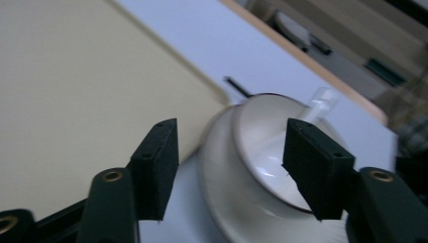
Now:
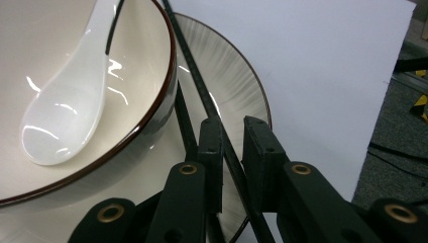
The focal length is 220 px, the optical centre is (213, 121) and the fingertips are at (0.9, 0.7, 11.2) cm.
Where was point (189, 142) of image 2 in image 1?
[326, 197]
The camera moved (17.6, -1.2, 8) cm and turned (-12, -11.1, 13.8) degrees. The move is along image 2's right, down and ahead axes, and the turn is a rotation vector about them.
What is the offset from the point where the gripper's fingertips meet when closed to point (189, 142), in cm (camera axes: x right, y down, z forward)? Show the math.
Match in image 1: (326, 197)
Lens distortion: small
Corrected for the turn = (326, 197) rotated by (12, 11.1, -13.8) degrees = (392, 119)
Parallax in x = 392 - 189 = 203 px
Pixels from centre = 392 - 213 = 179 px
Depth = (focal length · move right - pixels from centre · move ahead) / parallax = (220 · 17.6 - 179 · 8) / 203 = (3872 - 1432) / 203 = 2440 / 203 = 12.0 cm
Right of the camera = (x - centre x) · depth / focal length = (189 - 213) · 12.0 / 220 = -1.3 cm
Down from the camera = (y - centre y) · depth / focal length = (142 - 121) · 12.0 / 220 = 1.1 cm
From the fingertips = (right, down, depth) - fingertips = (-1.3, 1.1, 12.0) - (0.9, 0.7, 11.2) = (-2.2, 0.4, 0.8) cm
If I closed now, would that point be between the fingertips? maybe
